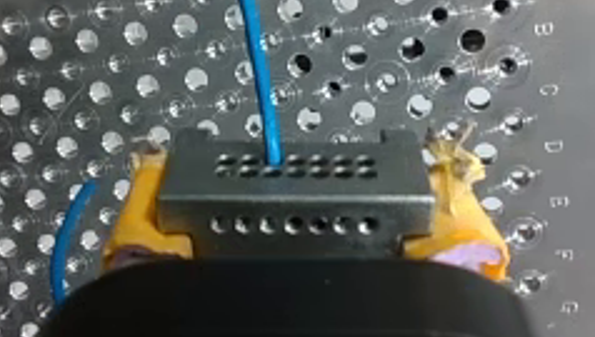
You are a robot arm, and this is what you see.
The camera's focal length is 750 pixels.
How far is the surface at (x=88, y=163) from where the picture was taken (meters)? 0.300 m
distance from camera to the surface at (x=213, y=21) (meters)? 0.269 m
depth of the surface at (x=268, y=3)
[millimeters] 262 mm
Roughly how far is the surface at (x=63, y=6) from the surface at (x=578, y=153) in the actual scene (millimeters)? 194 mm
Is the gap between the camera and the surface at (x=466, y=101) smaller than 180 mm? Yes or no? no
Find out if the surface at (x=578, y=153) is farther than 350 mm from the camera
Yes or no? no
